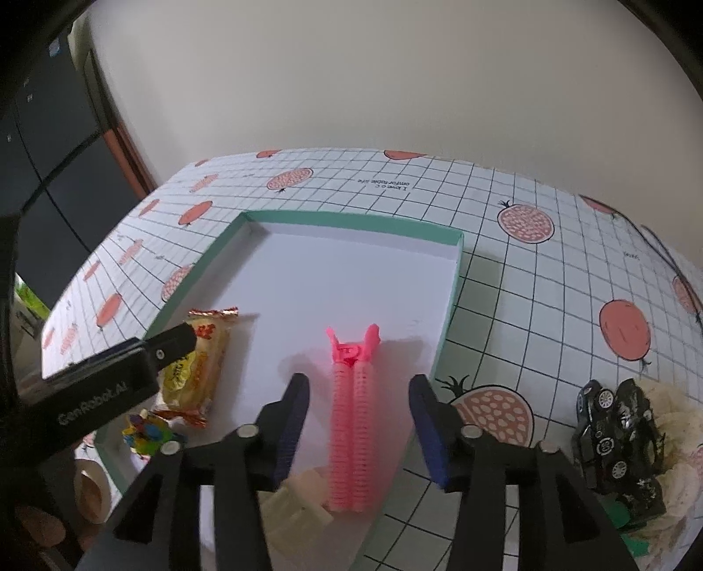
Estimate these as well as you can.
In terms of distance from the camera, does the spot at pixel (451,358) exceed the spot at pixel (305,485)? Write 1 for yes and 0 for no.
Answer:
1
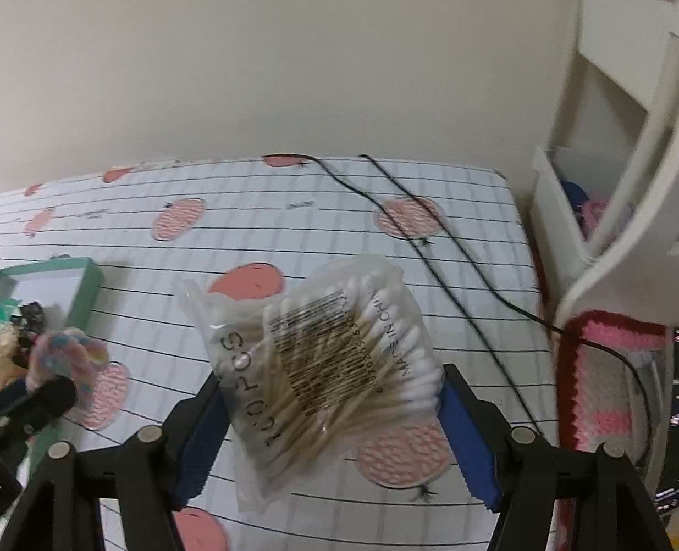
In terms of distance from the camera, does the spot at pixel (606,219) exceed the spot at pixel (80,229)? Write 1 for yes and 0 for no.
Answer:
0
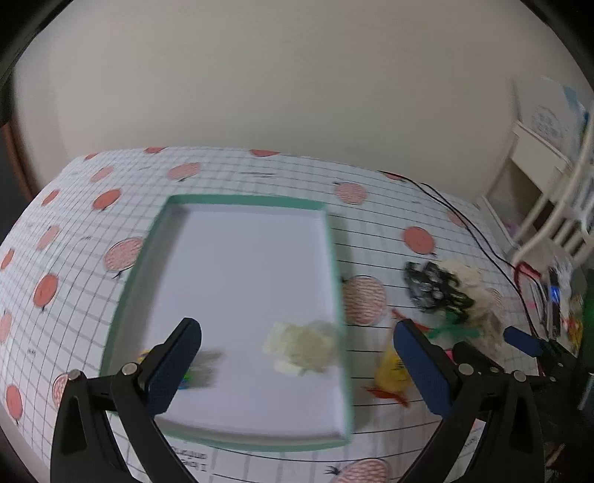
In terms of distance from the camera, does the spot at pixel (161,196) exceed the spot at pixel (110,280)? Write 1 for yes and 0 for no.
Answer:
1
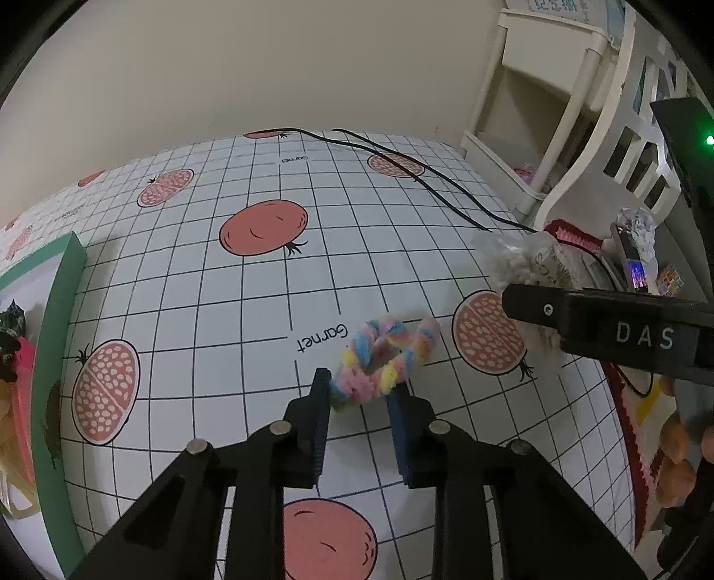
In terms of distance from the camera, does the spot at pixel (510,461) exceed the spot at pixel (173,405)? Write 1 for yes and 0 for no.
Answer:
0
